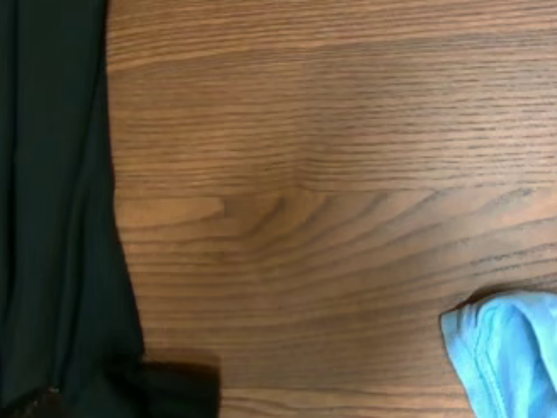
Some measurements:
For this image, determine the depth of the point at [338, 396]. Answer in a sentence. The z-distance from the camera to the point at [338, 396] is 340 mm.
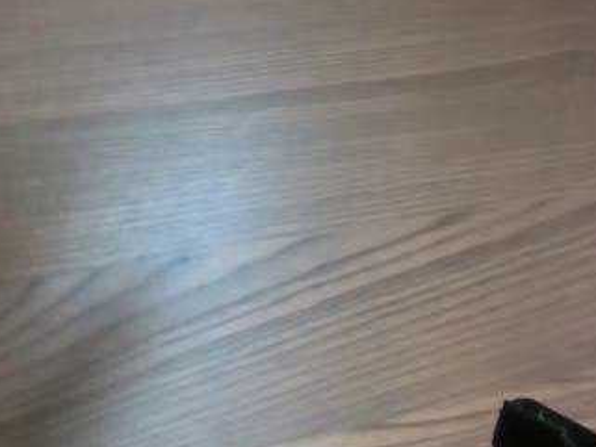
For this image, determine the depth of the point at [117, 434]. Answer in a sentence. The z-distance from the camera to the point at [117, 434] is 330 mm.
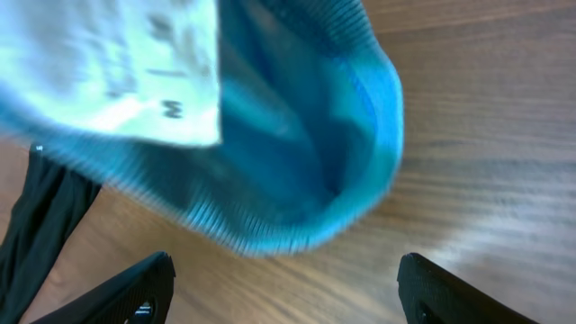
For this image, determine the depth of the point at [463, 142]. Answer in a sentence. The z-distance from the camera to the point at [463, 142] is 202 mm.
